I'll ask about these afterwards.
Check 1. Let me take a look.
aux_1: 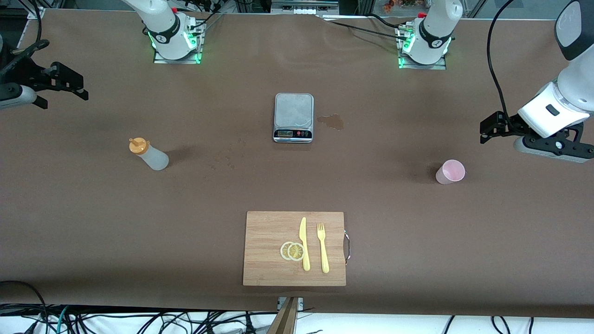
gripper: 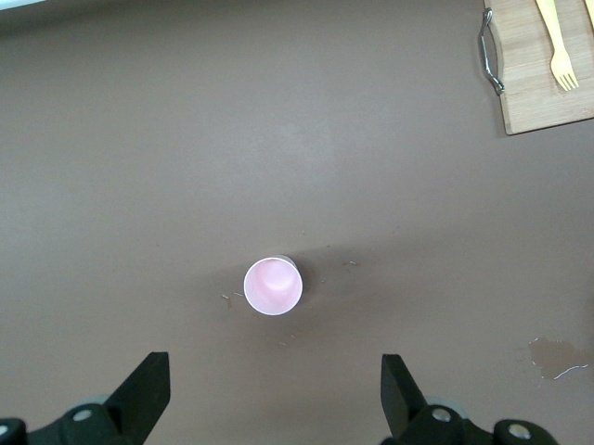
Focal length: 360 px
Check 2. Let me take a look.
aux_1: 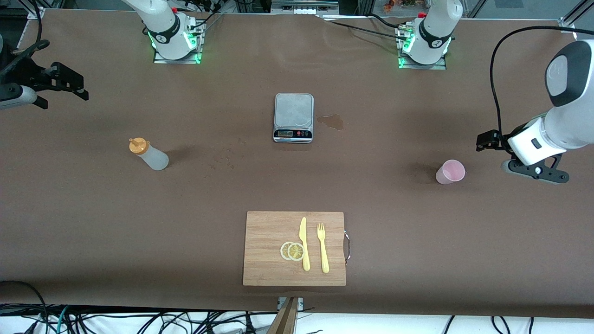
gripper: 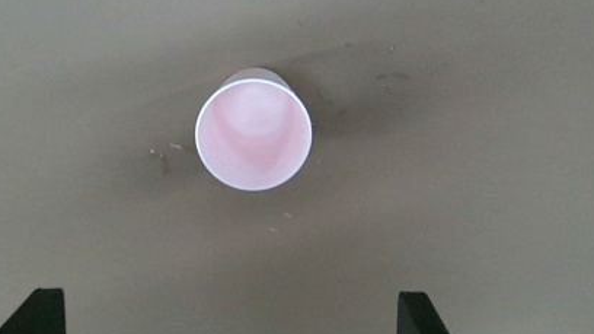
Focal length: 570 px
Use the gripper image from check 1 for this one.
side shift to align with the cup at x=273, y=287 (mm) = 30 left
